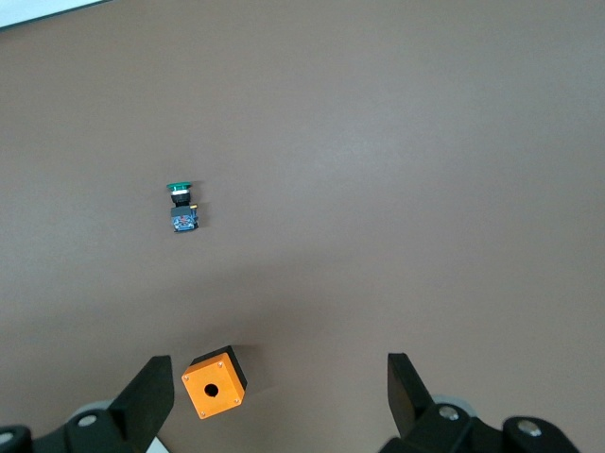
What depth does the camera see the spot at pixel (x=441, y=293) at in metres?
0.62
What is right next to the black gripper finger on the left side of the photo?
An orange box with a round black hole or spot on its face is next to the left gripper finger.
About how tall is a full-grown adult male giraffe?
A full-grown male giraffe is usually about 5 to 5.5 metres tall.
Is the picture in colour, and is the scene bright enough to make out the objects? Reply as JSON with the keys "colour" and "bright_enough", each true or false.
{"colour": true, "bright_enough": true}
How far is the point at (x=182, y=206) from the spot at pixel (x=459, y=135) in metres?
0.46
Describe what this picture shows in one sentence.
Two black gripper fingers reach in over a plain grey-brown surface that holds an orange and black box and a small blue, black and green item.
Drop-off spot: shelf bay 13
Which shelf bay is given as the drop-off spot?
The drop-off spot is shelf bay 13.
